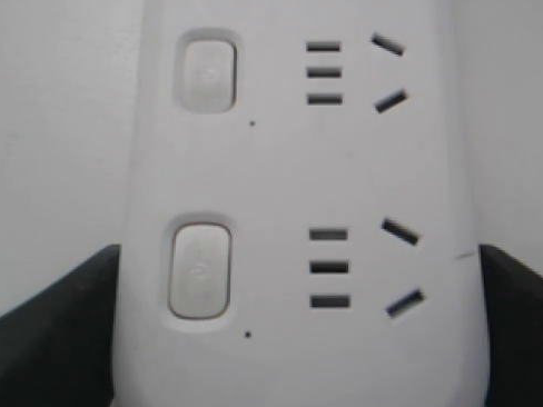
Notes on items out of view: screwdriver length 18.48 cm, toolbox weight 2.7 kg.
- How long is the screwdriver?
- The screwdriver is 18.48 cm long.
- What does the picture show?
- A close-up of a white power strip with switches and socket slots, between the black fingers of a gripper.
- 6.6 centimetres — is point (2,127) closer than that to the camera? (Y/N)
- N
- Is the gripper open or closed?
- Open, fingers apart.
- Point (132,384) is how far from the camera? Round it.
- About 10 centimetres
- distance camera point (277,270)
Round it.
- About 11 centimetres
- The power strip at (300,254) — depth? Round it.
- About 11 centimetres
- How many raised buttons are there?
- Two.
